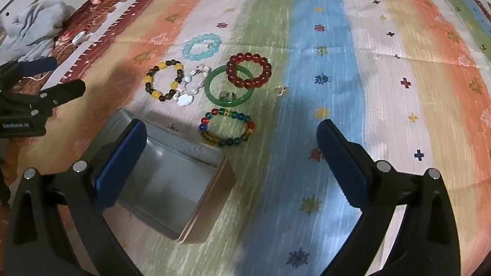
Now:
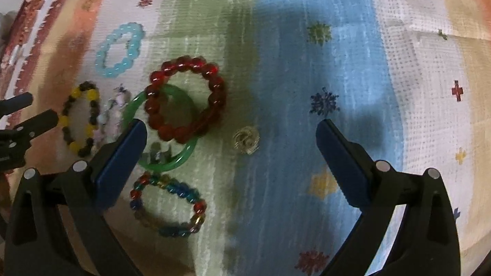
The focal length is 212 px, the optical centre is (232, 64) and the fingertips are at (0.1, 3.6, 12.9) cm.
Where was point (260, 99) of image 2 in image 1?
[289, 75]
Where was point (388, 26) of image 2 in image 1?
[360, 50]
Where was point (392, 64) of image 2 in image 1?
[360, 65]
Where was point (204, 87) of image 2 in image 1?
[259, 68]
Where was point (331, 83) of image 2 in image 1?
[326, 71]
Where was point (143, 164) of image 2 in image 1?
[217, 102]
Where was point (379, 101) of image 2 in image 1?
[351, 80]
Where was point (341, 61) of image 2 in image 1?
[331, 62]
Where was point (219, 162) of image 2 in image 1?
[265, 101]
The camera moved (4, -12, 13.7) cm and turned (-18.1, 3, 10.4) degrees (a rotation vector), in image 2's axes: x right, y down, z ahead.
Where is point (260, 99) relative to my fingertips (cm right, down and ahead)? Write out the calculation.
Same point in image 1: (289, 75)
Lens distortion: small
With the camera's turn undone = (289, 75) rotated by (18.1, -3, -10.4) degrees = (274, -3)
Disparity in y = -3 - 99 = -102 px
Pixels from centre = -3 - 64 = -67 px
Depth = (focal length · move down - pixels from centre · move ahead) / disparity = (212 · (-12) - (-67) · 13.7) / (-102) = (-2544 - (-917.9)) / (-102) = -1626.1 / (-102) = 15.9 cm
Right of the camera = (x - centre x) · depth / focal length = (260 - 232) · 15.9 / 212 = 2.1 cm
Down from the camera = (y - centre y) · depth / focal length = (99 - 64) · 15.9 / 212 = 2.6 cm
Offset = (right, down, depth) - fingertips = (2.1, 2.6, 15.9) - (0.1, 3.6, 12.9) = (2.0, -1.0, 3.0) cm
Is that point where the fingertips would close? no
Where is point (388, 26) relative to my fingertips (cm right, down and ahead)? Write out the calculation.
Same point in image 1: (360, 50)
Lens distortion: noticeable, but triangulation still works here
With the camera's turn undone = (360, 50) rotated by (18.1, -3, -10.4) degrees = (345, -44)
Disparity in y = -44 - 26 = -70 px
Pixels from centre = -44 - 64 = -108 px
Depth = (focal length · move down - pixels from centre · move ahead) / disparity = (212 · (-12) - (-108) · 13.7) / (-70) = (-2544 - (-1479.6)) / (-70) = -1064.4 / (-70) = 15.2 cm
Right of the camera ≈ 14.2 cm
Down from the camera ≈ -3.4 cm
Offset = (right, down, depth) - fingertips = (14.2, -3.4, 15.2) - (0.1, 3.6, 12.9) = (14.1, -7.0, 2.3) cm
Is that point where the fingertips would close? no
